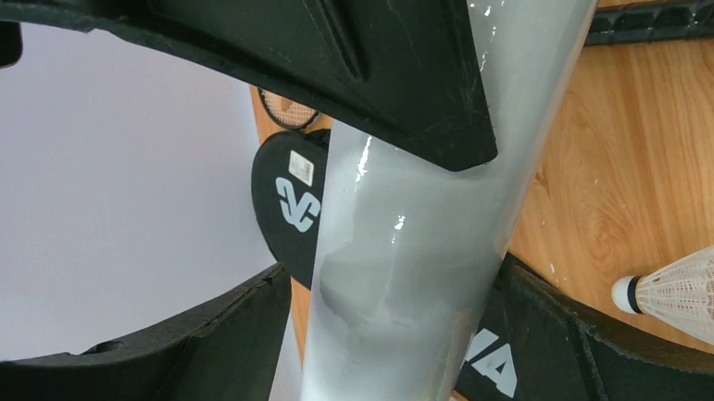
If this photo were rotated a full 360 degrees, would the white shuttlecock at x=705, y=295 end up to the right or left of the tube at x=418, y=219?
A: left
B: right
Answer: B
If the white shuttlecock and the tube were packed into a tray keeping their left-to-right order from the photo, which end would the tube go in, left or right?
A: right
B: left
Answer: B
